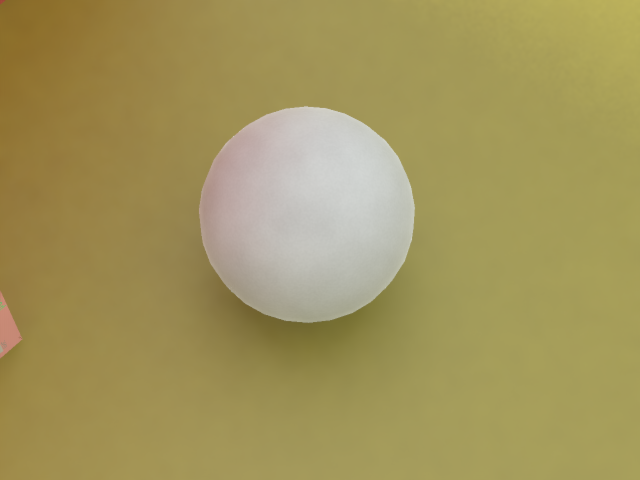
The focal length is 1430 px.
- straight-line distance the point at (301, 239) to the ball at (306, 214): 0.8 cm
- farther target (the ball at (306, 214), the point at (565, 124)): The point at (565, 124)
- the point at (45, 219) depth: 48.9 cm
